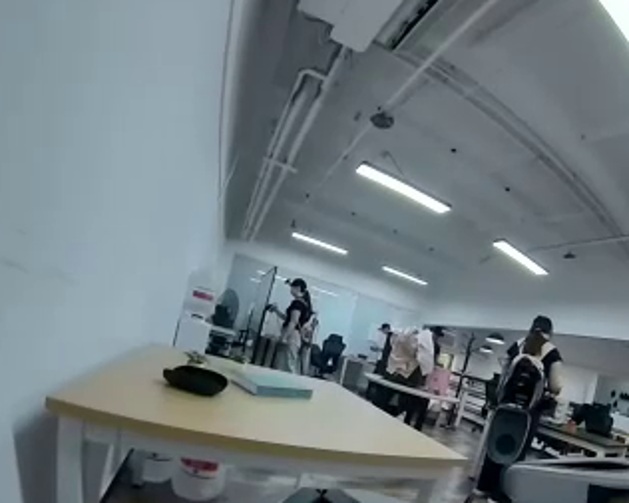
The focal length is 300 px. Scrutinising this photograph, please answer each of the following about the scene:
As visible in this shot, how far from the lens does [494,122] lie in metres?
2.865

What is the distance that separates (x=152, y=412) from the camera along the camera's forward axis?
49.9 centimetres

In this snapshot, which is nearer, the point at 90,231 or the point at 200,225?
the point at 90,231

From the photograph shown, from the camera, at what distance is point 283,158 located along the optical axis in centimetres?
374.4

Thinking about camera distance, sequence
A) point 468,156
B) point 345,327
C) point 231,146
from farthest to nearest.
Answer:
point 345,327 > point 468,156 > point 231,146

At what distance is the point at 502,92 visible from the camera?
250.0cm

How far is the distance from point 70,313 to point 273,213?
505.1 centimetres

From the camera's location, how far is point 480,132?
3334 mm

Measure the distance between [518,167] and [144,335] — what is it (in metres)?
4.477

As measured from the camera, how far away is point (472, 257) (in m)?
5.563

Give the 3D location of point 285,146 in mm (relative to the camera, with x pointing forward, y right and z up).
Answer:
(3550, -329, 1228)

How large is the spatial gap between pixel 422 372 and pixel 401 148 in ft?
9.779

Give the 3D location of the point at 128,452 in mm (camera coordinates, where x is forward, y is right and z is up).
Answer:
(1265, -1075, -1057)

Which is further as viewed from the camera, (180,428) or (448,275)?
(448,275)

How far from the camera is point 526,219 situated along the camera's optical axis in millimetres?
4541

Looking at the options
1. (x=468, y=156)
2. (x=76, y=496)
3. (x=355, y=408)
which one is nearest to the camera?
(x=76, y=496)

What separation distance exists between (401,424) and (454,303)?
5037 millimetres

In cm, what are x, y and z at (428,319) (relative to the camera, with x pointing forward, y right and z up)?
(529.7, 215.2, -119.7)

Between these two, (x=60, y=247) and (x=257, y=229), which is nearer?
(x=60, y=247)

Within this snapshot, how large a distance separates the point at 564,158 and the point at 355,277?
11.985 ft

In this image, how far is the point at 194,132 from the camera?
1477 mm

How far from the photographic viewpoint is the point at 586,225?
3928 millimetres

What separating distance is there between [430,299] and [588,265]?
3.179 metres
